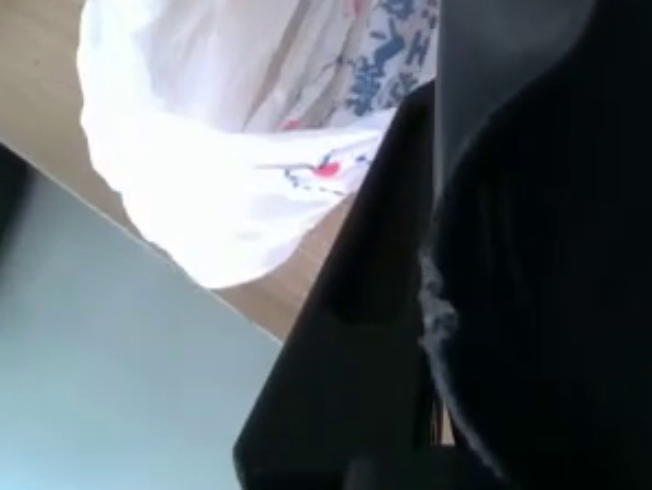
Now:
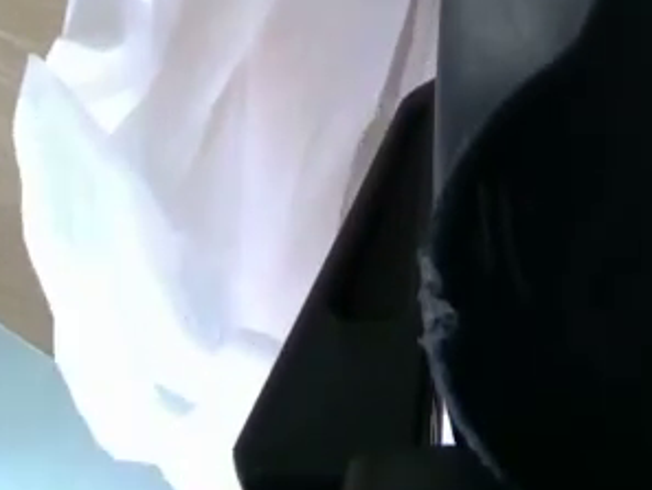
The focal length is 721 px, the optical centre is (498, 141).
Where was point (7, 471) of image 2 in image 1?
[45, 441]
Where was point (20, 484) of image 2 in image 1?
[53, 453]
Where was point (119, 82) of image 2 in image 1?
[144, 8]
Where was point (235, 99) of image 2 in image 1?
[206, 30]
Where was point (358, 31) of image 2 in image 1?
out of view
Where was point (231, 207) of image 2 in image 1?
[194, 88]
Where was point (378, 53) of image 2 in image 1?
[287, 10]
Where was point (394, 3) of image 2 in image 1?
out of view
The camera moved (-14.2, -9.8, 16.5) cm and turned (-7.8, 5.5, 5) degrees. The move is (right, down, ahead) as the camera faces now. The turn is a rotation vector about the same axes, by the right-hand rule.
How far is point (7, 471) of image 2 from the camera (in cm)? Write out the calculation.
Match in image 1: (45, 441)
Lens distortion: small
Without the rotation = (45, 441) rotated by (7.8, -5.5, -5) degrees = (-6, 388)
Disparity in y = 388 - 471 = -83 px
Pixels from centre = 388 - 141 = 247 px
Depth = (focal length × move down - pixels from centre × move ahead) / disparity = (721 × (-9.8) - 247 × 16.5) / (-83) = (-7065.8 - 4075.5) / (-83) = -11141.3 / (-83) = 134.2 cm
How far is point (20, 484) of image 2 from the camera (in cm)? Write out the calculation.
Match in image 1: (53, 453)
Lens distortion: small
Without the rotation = (53, 453) rotated by (7.8, -5.5, -5) degrees = (4, 398)
Disparity in y = 398 - 484 = -86 px
Pixels from centre = 398 - 141 = 257 px
Depth = (focal length × move down - pixels from centre × move ahead) / disparity = (721 × (-9.8) - 257 × 16.5) / (-86) = (-7065.8 - 4240.5) / (-86) = -11306.3 / (-86) = 131.5 cm
